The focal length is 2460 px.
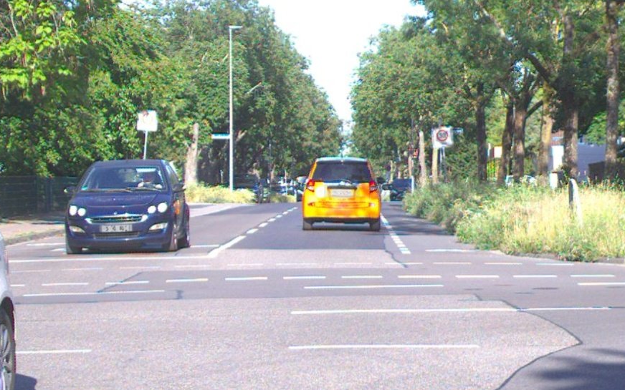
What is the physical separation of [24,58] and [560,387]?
3930 cm

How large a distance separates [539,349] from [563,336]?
1074 millimetres

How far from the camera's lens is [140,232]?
122ft

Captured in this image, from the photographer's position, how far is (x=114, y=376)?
54.0 feet

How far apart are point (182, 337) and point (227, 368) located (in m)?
3.08

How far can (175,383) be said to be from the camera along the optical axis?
15735 millimetres

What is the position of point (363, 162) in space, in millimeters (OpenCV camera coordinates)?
(1085, -692, 52028)

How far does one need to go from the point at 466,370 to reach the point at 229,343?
319cm

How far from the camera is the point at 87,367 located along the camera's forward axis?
55.8 ft

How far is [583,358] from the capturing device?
17383 mm

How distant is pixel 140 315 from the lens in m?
22.9

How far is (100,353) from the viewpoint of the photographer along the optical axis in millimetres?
18470

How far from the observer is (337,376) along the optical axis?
16.0m

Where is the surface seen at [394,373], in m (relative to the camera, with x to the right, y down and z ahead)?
(0.54, 1.17, 16.17)

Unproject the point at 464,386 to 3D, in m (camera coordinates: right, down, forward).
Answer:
(0.95, 1.19, 15.39)

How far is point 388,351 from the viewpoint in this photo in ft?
60.2
